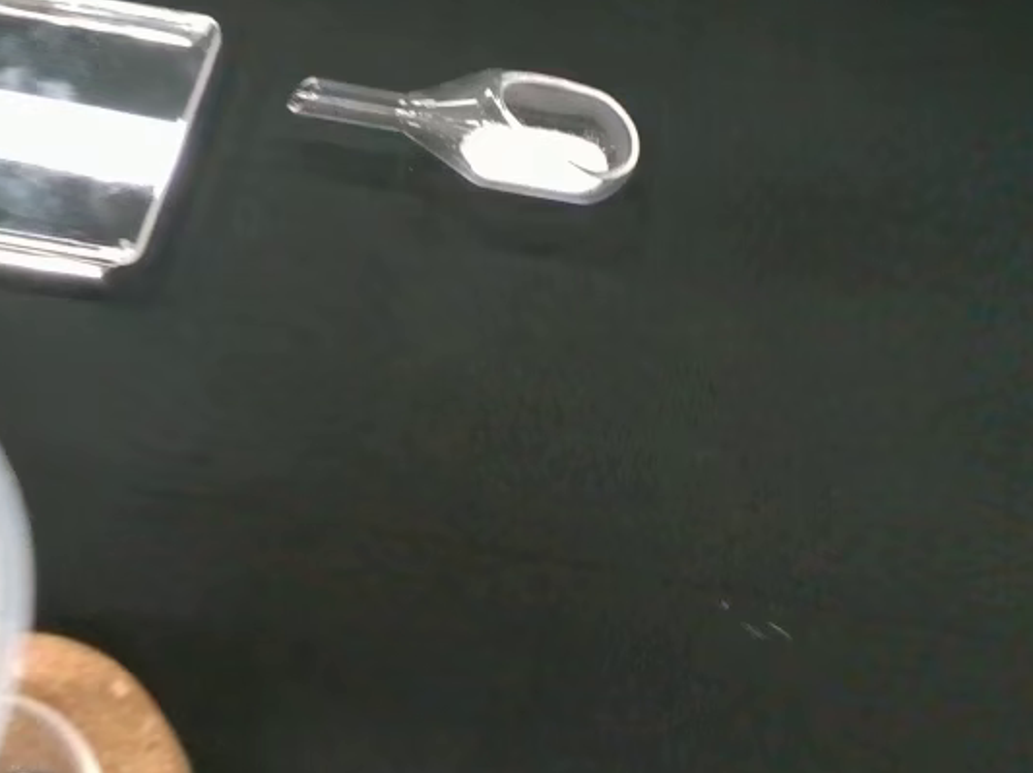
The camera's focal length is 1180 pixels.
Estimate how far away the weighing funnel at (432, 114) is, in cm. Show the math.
Real size ≈ 11.0 cm
Opposite edges: (298, 88), (638, 156)
Apparent size = √((638 − 298)² + (156 − 88)²) = 347 px
Depth = focal length × real size ÷ apparent size = 1180 × 11.0 ÷ 347 = 37.4 cm
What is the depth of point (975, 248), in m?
0.364
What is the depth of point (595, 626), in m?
0.296
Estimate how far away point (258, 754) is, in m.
0.276
